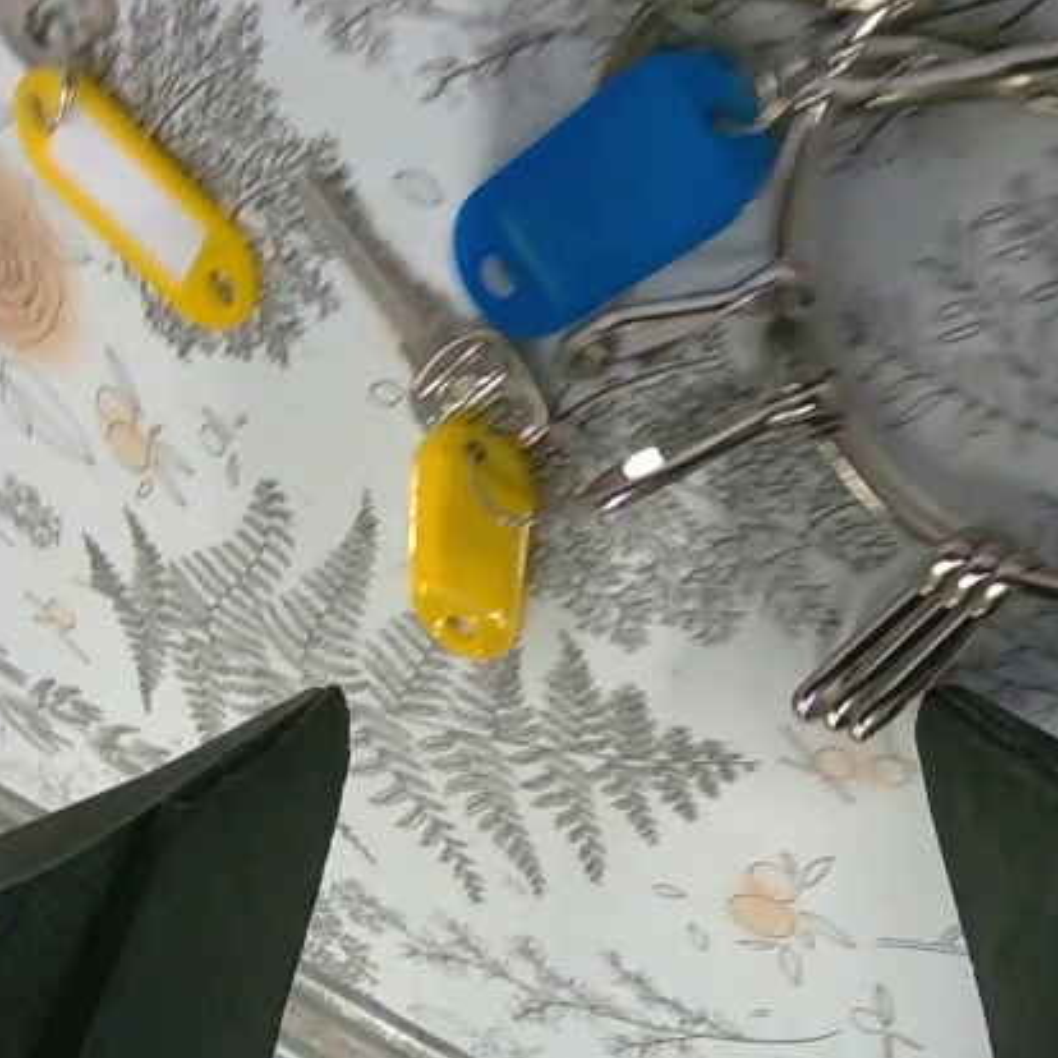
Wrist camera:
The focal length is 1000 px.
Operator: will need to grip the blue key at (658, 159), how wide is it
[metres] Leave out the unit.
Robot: 0.022
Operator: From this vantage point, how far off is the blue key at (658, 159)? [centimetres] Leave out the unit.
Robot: 12.3
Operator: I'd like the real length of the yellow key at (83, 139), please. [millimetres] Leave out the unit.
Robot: 50
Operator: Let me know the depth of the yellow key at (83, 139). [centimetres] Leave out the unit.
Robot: 15.9
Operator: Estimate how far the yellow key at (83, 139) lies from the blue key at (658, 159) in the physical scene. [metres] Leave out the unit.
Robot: 0.101
